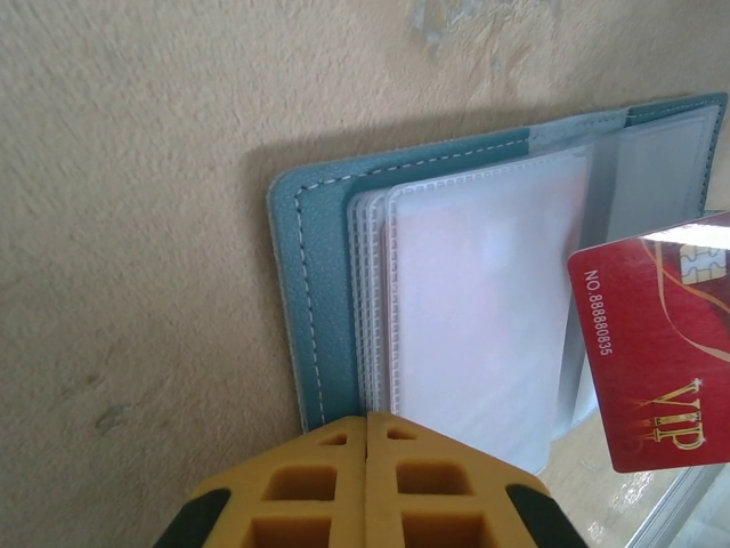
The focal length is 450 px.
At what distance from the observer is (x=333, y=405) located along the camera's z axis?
0.087 meters

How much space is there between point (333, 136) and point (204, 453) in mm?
61

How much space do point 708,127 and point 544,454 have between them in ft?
0.374

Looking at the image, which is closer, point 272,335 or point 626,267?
point 272,335

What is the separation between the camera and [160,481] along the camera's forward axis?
7.7 centimetres

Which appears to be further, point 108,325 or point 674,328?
point 674,328

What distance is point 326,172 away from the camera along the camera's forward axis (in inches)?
2.81

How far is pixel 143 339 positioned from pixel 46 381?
14 millimetres

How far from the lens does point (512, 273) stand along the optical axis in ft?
0.315

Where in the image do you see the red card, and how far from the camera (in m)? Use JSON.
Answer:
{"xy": [656, 344], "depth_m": 0.109}

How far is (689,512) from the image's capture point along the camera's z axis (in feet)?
1.038

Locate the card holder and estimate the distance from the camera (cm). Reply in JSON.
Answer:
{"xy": [299, 287], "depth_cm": 7.5}

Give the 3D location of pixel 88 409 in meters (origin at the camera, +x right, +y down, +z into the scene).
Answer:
(-0.041, 0.021, 0.067)

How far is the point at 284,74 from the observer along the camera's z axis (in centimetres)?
6.8

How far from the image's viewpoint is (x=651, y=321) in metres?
0.106

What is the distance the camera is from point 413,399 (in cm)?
9.1

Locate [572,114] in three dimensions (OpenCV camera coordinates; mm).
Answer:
(53, -39, 110)

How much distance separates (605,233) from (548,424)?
0.184ft

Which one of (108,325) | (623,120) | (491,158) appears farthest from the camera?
(623,120)
